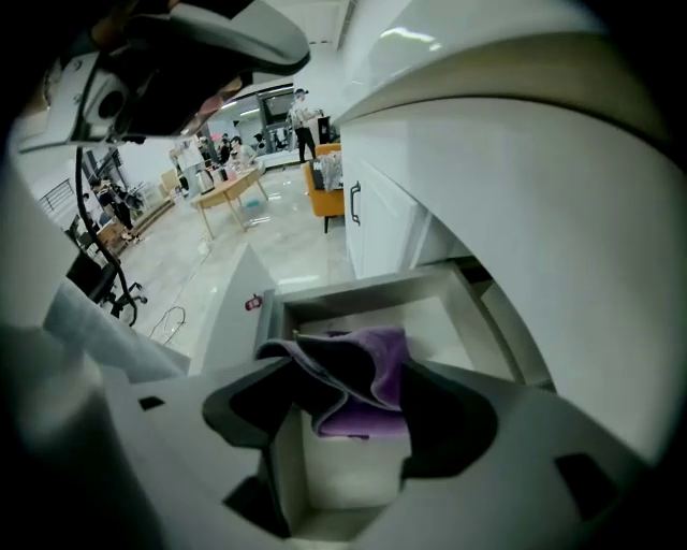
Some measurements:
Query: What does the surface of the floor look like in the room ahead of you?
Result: The floor is pale and glossy, with light reflecting off it.
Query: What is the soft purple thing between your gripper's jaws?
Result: It is a piece of purple cloth.
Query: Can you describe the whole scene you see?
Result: Your gripper is holding something over an open drawer beside white cabinetry. Beyond it is a bright room with a pale shiny floor, a wooden table, an orange chair and several people in the background.
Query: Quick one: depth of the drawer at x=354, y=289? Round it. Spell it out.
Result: Eighteen centimetres
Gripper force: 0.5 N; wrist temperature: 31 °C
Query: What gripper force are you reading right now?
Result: My gripper force reading is 0.5 N.
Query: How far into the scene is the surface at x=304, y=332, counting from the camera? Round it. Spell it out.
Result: Twenty-one centimetres
